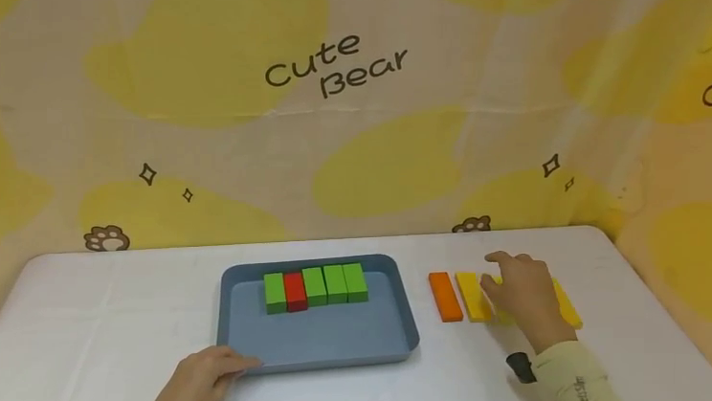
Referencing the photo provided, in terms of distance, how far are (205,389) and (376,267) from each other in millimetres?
324

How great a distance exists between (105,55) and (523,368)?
2.147 ft

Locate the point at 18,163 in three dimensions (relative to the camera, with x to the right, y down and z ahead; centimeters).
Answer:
(-45.7, -5.6, 57.5)

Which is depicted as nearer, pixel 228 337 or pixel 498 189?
pixel 228 337

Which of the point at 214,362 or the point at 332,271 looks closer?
the point at 214,362

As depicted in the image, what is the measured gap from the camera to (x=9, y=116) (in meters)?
0.530

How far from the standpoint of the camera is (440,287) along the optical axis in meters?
0.720

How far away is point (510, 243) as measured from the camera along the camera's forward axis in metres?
0.843

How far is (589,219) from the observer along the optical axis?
86.6cm

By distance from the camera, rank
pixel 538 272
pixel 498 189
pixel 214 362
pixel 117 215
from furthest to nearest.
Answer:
pixel 498 189 → pixel 117 215 → pixel 538 272 → pixel 214 362

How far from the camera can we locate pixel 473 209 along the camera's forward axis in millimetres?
804

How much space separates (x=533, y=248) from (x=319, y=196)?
0.396 meters

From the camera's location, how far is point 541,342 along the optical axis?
1.722 ft

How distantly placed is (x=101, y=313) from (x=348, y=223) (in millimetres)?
424

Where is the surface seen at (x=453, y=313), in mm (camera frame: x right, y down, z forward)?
(143, 186, 683)

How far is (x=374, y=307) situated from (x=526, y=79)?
16.45 inches

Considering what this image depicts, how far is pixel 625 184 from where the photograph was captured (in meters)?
0.800

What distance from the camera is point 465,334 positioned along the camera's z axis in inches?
26.37

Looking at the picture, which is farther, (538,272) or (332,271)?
(332,271)

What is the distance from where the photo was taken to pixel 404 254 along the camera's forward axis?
2.656 ft

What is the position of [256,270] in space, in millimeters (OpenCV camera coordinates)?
(-157, 123, 700)

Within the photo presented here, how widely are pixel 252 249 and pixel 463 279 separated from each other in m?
0.360

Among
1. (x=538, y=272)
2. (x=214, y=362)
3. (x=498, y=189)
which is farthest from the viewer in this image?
(x=498, y=189)
